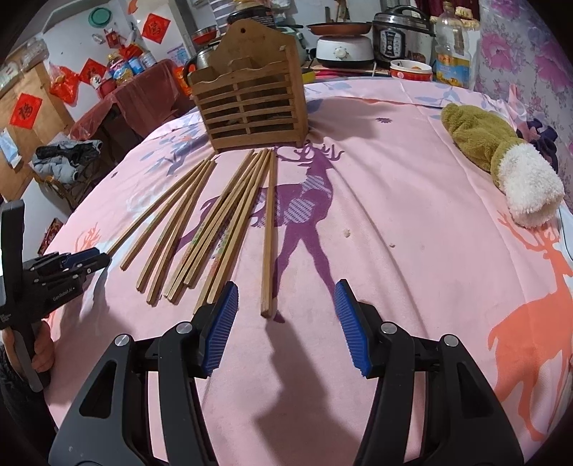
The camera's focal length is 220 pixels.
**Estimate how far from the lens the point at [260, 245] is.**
177 mm.

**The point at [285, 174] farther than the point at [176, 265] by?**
54 mm.

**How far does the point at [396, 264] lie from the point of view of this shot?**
138 mm.

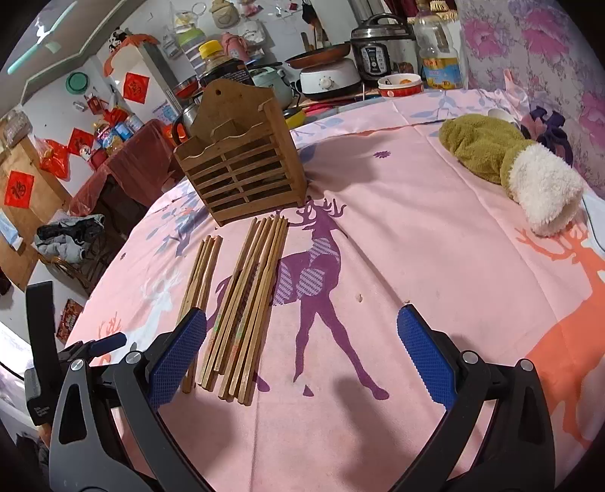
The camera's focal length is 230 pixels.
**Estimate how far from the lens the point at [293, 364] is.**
153 mm.

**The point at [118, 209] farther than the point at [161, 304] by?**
1571 mm.

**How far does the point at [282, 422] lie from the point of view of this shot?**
123 mm.

